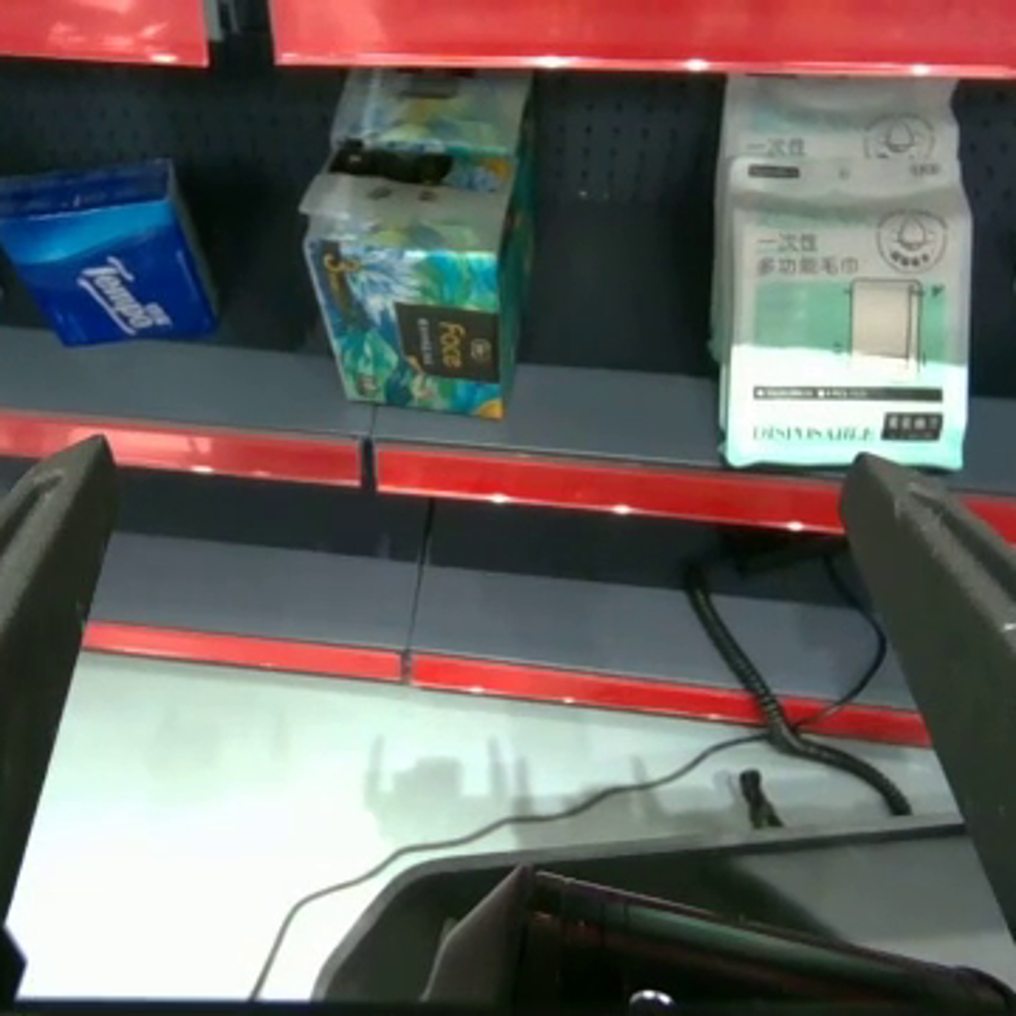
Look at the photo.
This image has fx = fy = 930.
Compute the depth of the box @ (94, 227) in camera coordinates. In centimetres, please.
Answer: roughly 71.0 cm
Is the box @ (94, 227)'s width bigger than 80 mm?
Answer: yes
